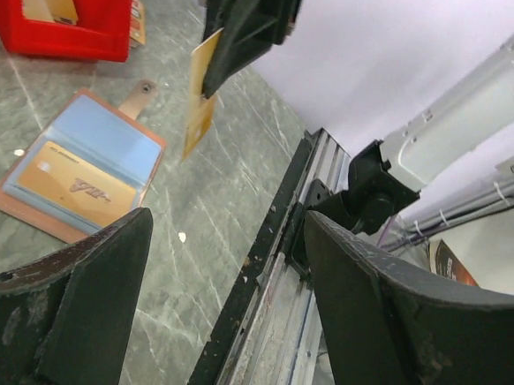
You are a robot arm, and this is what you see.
does the tool need to go right to center on the yellow card located at (57, 175)
Yes or no? Answer: No
how much further does the gripper need to advance to be level with the yellow card located at (57, 175)
[millimeters] Answer: 93
